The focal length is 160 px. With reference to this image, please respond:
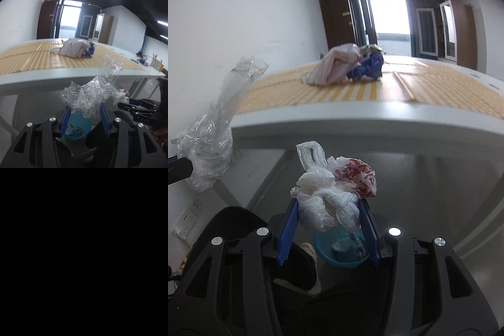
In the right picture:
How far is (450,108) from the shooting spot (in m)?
0.17

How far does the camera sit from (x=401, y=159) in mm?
1136

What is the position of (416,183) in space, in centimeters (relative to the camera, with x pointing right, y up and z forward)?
(52.7, -10.5, 94.2)

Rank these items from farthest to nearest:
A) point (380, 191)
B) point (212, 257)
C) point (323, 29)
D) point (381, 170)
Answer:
1. point (323, 29)
2. point (381, 170)
3. point (380, 191)
4. point (212, 257)

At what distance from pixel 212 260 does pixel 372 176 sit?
0.393 ft

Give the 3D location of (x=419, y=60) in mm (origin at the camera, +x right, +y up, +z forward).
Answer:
(526, 653, 709)

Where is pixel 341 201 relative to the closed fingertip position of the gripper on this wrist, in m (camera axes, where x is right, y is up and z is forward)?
(0.009, 0.011, -0.025)

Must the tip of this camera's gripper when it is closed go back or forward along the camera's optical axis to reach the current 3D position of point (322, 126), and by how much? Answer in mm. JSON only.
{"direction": "forward", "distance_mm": 60}

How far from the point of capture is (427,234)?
68.3cm

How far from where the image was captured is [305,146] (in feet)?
0.42

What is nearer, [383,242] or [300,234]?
[383,242]

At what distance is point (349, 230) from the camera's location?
0.10 m

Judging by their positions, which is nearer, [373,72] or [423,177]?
[373,72]

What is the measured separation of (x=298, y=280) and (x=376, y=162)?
3.040 ft

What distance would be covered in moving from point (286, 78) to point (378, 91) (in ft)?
1.51

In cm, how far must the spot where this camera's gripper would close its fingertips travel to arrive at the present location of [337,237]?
63.7

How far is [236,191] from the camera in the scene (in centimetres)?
82.6

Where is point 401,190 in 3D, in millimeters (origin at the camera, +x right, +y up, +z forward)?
(413, -141, 930)

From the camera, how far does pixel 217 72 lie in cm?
55.1

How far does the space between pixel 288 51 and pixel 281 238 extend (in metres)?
1.55

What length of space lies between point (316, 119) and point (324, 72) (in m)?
0.19

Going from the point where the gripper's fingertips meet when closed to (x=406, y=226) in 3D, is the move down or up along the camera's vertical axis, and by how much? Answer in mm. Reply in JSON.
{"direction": "down", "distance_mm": 278}

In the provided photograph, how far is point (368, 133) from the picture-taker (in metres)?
0.18

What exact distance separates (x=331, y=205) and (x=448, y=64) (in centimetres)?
120.8

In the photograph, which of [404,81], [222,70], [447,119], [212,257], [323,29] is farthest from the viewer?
[323,29]

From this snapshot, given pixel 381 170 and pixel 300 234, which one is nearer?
pixel 300 234

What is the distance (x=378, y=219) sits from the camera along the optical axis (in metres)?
0.09
